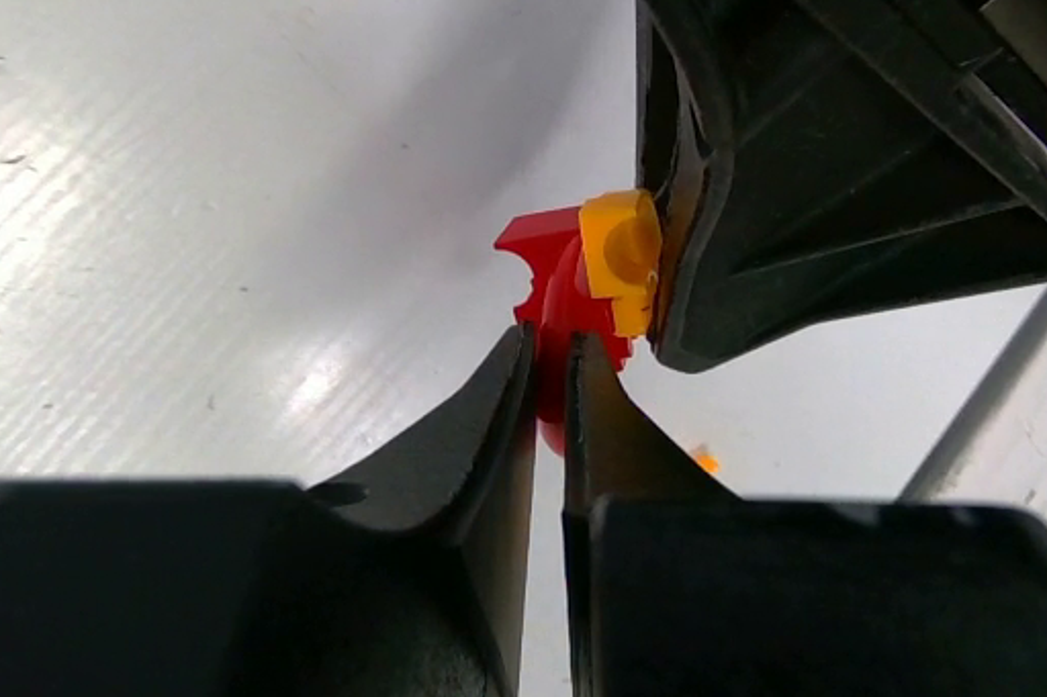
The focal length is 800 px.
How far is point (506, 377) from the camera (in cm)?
11.4
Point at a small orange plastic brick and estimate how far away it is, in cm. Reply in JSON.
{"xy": [620, 223], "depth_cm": 13.2}
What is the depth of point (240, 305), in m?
0.21
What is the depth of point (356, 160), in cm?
22.0
